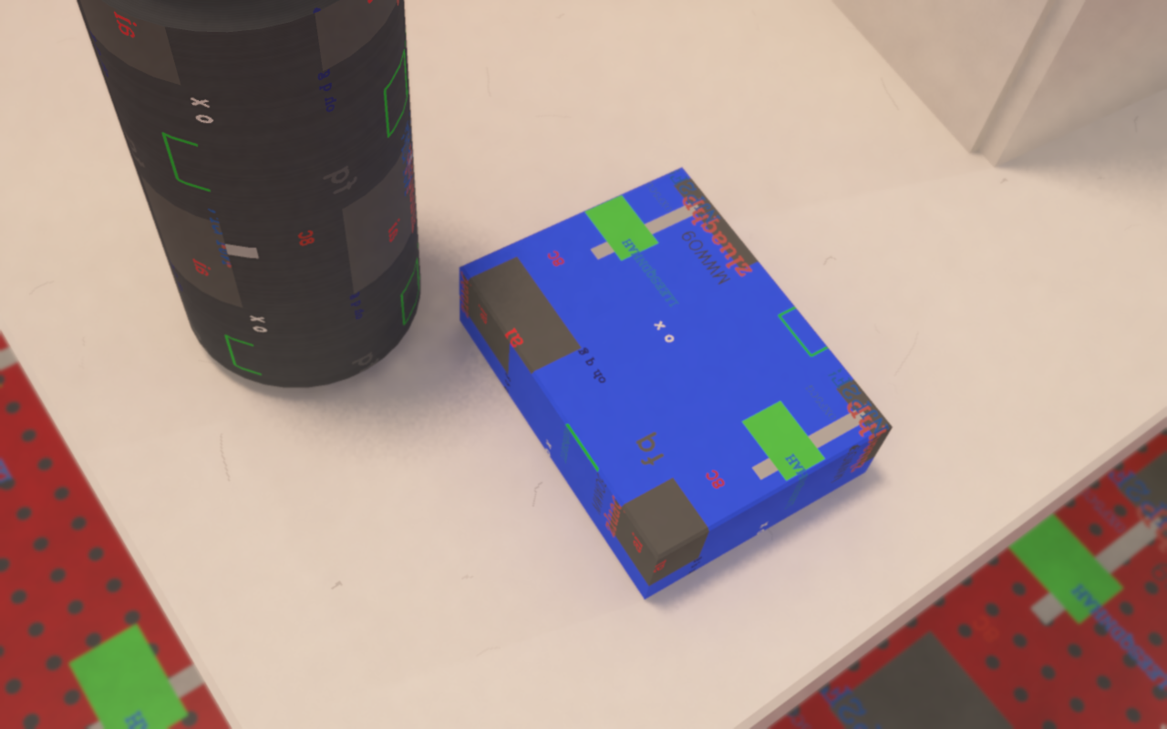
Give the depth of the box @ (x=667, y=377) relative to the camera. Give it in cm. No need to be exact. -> around 31 centimetres
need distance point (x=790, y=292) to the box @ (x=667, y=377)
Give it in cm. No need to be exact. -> around 7 centimetres
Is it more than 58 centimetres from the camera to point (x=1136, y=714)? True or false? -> true
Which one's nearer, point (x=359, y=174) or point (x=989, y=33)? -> point (x=359, y=174)
